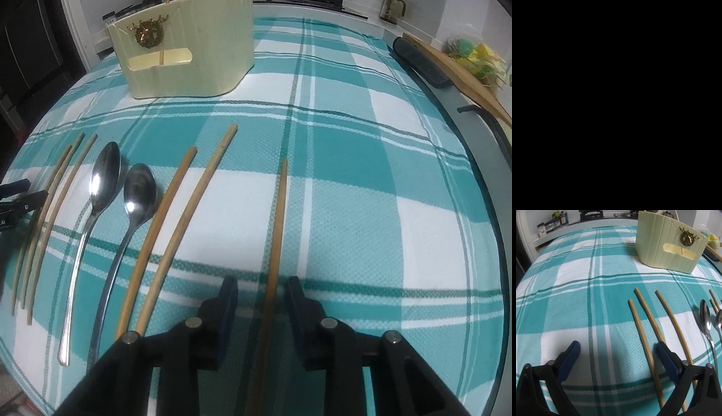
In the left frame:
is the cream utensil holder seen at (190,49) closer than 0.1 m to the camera nope
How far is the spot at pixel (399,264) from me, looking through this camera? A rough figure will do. about 0.12 m
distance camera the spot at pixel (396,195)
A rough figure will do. about 0.15 m
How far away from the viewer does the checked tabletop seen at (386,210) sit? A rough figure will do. about 0.14 m
